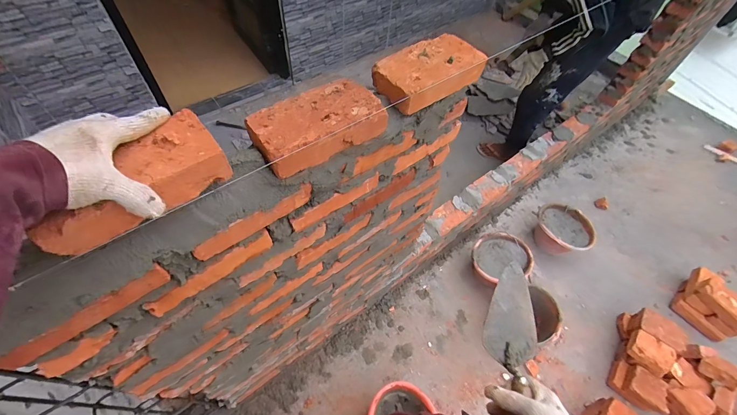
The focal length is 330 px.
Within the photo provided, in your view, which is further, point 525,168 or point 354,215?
point 525,168

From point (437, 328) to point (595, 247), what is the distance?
0.905 metres

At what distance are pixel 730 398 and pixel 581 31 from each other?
1445mm

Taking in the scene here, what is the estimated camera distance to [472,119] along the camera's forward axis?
6.791ft

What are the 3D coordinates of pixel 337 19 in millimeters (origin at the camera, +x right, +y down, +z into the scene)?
(-188, -1143, 2005)

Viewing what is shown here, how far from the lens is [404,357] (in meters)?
1.298

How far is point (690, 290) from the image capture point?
140.7cm

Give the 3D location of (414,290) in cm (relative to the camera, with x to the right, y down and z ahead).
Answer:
(20.1, 36.5, 145.5)

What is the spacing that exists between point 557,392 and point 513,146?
116.6cm

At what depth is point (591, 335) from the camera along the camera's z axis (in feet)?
4.562

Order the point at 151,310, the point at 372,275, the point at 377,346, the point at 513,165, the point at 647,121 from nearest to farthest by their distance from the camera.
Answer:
the point at 151,310 < the point at 372,275 < the point at 377,346 < the point at 513,165 < the point at 647,121

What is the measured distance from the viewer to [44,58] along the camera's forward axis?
1300 millimetres

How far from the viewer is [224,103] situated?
198.5 cm

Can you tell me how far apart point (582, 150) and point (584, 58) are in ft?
2.736

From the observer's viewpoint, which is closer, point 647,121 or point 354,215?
point 354,215

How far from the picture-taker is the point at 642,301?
1461mm

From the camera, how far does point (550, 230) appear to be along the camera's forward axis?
149.6cm

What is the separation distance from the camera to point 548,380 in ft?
4.205

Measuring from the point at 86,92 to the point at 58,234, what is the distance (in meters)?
1.586

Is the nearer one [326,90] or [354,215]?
[326,90]

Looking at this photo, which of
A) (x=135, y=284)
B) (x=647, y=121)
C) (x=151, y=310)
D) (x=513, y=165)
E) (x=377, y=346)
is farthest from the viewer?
(x=647, y=121)

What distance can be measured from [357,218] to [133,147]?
417 millimetres

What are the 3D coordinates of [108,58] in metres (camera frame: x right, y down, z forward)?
(-1.129, -0.646, 1.431)
